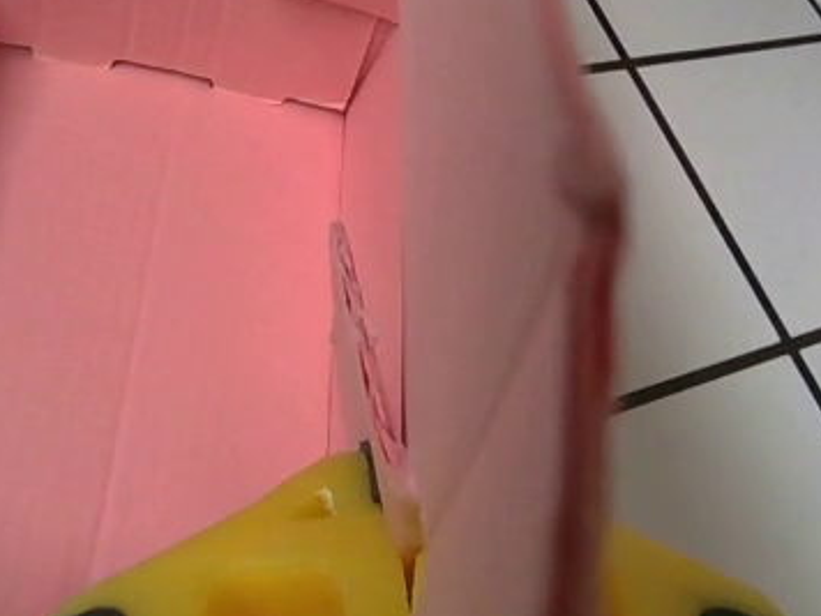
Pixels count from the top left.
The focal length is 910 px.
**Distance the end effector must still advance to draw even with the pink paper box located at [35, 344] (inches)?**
about 3.4in

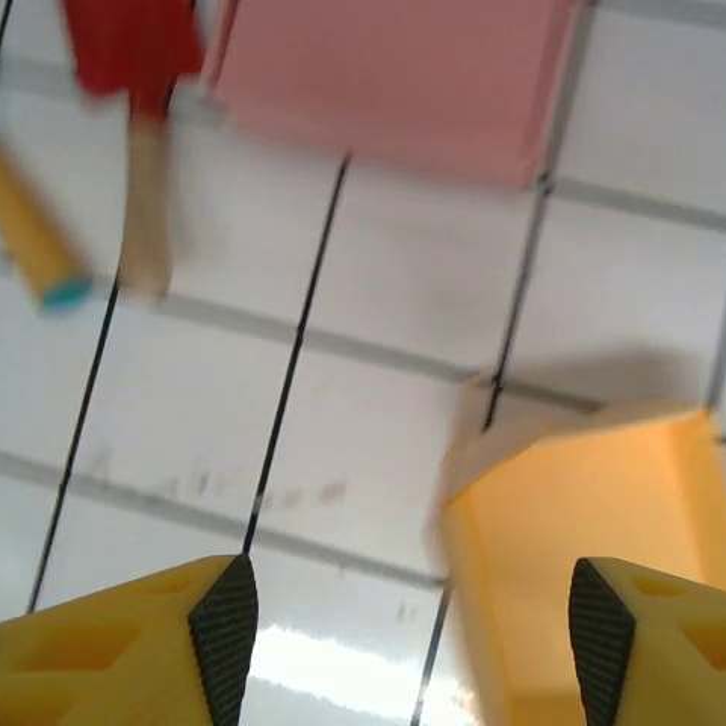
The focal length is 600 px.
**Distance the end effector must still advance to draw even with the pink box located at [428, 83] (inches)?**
about 8.4in

